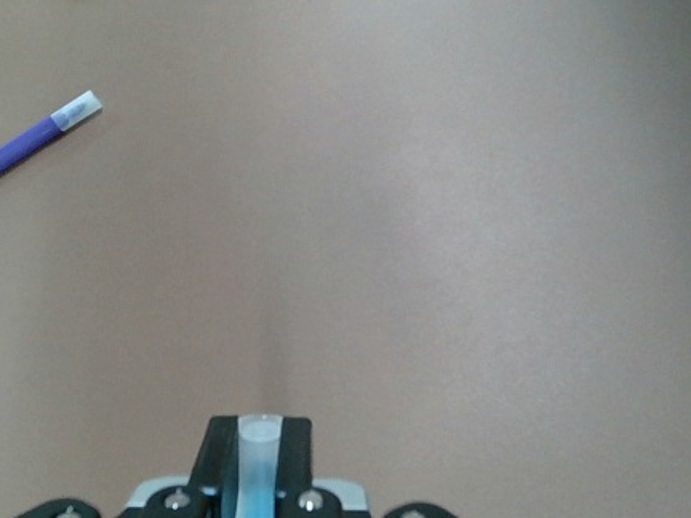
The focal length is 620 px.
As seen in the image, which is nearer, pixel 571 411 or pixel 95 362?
pixel 571 411

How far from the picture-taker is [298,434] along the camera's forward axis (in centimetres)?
15.0

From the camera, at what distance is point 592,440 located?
30.6 centimetres

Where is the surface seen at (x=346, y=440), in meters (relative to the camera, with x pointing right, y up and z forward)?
(0.000, -0.094, 0.325)

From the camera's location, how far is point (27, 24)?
51.3 cm

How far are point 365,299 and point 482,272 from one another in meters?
0.066

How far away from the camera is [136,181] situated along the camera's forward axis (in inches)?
16.54

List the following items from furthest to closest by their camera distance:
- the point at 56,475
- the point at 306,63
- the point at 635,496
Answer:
the point at 306,63 > the point at 56,475 > the point at 635,496

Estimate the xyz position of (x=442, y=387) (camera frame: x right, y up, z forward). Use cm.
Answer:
(5.0, -6.6, 32.8)

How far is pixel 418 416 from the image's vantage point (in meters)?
0.324

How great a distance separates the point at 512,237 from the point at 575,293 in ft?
0.147

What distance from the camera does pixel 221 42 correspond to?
460 mm

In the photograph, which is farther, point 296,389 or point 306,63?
point 306,63

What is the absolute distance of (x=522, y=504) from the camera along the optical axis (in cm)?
30.0

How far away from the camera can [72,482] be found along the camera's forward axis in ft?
1.122

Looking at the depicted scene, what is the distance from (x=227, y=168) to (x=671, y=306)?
272 millimetres

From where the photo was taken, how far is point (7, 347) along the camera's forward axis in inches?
15.16

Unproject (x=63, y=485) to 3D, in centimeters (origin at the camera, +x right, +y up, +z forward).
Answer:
(-15.9, -12.8, 34.2)

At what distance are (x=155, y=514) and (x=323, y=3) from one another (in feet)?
1.369

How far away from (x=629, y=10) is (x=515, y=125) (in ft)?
0.369

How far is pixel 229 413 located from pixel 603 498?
19.0cm

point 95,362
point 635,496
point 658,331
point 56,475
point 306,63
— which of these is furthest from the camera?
point 306,63

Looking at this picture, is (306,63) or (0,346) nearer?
(0,346)
